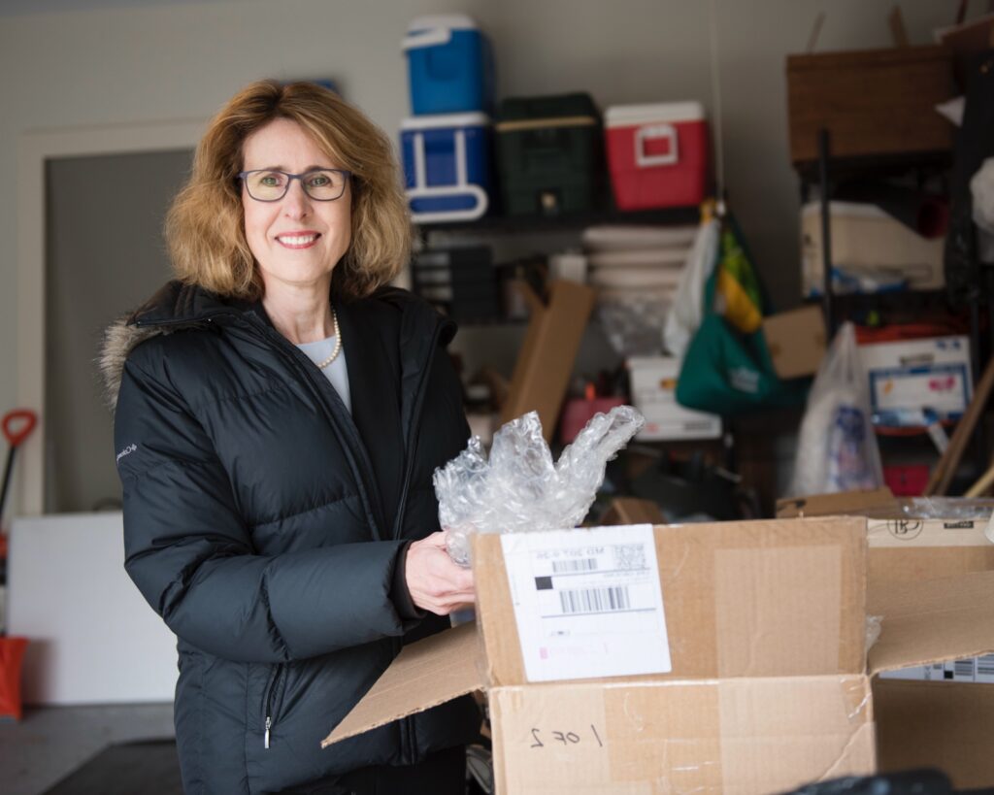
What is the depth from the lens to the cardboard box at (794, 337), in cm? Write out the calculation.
Edges: (790, 310), (806, 376)
Real size across the line of sight ~ 24.7 cm
Size in the image = sqrt((806 - 790)**2 + (376 - 310)**2) = 68 px
Focal length ~ 1180 px
Distance from the camera = focal length * real size / size in the image = 1180 * 24.7 / 68 = 428.6 cm
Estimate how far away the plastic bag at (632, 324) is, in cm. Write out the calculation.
Edges: (596, 311), (667, 311)
Real size across the line of sight ~ 27.4 cm
Size in the image = 667 - 596 = 71 px
Distance from the camera = focal length * real size / size in the image = 1180 * 27.4 / 71 = 455.4 cm
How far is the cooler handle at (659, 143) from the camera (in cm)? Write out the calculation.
Edges: (634, 146), (678, 146)
Real size across the line of sight ~ 16.3 cm
Size in the image = 678 - 634 = 44 px
Distance from the camera = focal length * real size / size in the image = 1180 * 16.3 / 44 = 437.1 cm
